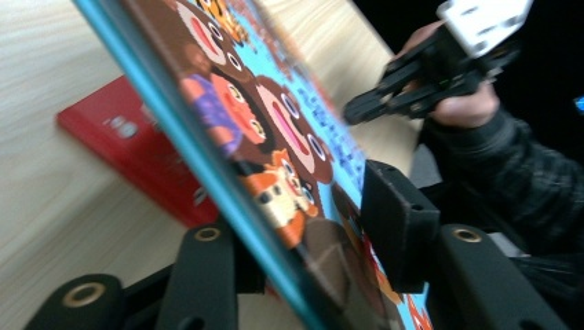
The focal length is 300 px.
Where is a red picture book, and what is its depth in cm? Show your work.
Position in the image: (108, 120)
Edge pixels: (89, 97), (171, 214)
Size in the image = √((171 - 89)² + (214 - 97)²) = 143 px
Real size ≈ 8.1 cm
Distance from the camera = focal length × real size / size in the image = 300 × 8.1 / 143 = 17.0 cm
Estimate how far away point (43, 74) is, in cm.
16.6
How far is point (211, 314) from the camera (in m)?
0.048
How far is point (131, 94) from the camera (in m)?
0.183
